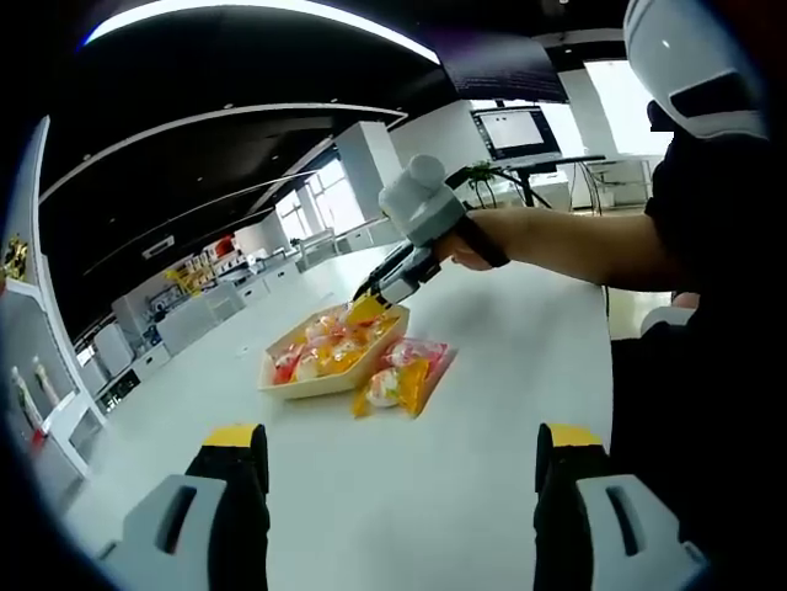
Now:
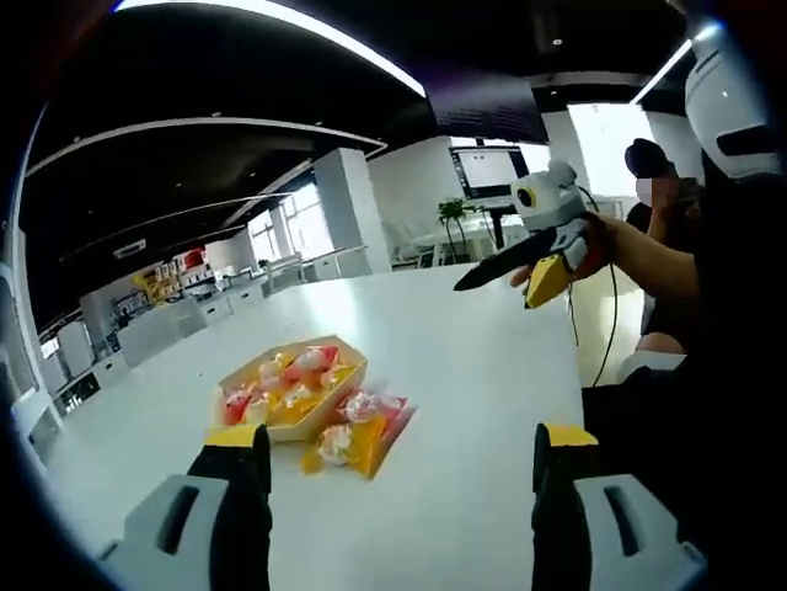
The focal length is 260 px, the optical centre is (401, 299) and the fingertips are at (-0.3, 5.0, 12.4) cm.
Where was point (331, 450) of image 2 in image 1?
[379, 392]
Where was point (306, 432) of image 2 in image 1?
[353, 381]
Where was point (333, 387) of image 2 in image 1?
[378, 337]
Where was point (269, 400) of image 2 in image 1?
[319, 356]
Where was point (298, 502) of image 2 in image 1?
[346, 446]
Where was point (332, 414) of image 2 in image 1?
[379, 361]
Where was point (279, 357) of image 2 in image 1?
[324, 319]
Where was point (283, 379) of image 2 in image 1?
[330, 337]
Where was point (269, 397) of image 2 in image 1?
[318, 353]
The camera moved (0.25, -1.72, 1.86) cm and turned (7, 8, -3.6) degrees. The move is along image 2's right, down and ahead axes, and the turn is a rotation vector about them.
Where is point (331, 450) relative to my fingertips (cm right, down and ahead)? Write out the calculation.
Match in image 1: (379, 392)
Lens distortion: too large to triangulate
Depth: about 17.0 cm
Right of the camera: about -5.4 cm
Down from the camera: about 11.5 cm
Offset = (right, down, depth) - fingertips = (-5.4, 11.5, 17.0) - (-0.3, 5.0, 12.4) = (-5.1, 6.5, 4.6) cm
Between the fingers? no
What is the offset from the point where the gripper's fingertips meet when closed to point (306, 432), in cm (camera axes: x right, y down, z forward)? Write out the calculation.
Match in image 1: (353, 381)
Lens distortion: too large to triangulate
Depth: about 19.5 cm
Right of the camera: about -8.3 cm
Down from the camera: about 11.6 cm
Offset = (right, down, depth) - fingertips = (-8.3, 11.6, 19.5) - (-0.3, 5.0, 12.4) = (-8.0, 6.6, 7.1) cm
Between the fingers? no
